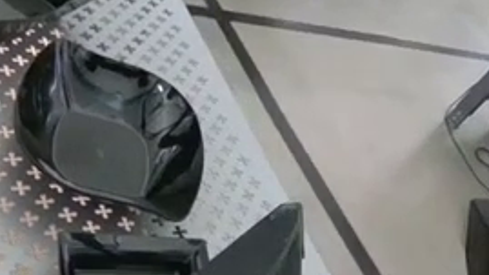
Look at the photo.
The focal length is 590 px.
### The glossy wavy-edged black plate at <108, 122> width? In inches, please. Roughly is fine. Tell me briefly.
Approximately 3 inches.

